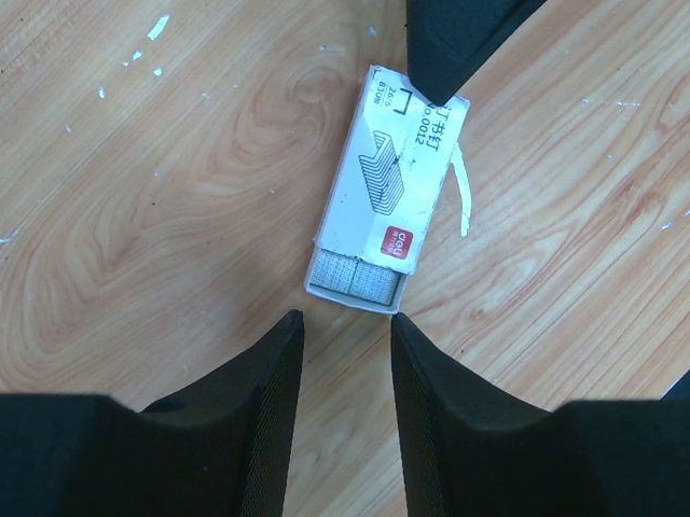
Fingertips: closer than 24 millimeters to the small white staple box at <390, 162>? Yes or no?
no
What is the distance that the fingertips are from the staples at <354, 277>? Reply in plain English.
The gap between the jaw tips and the staples at <354, 277> is about 18 millimeters.
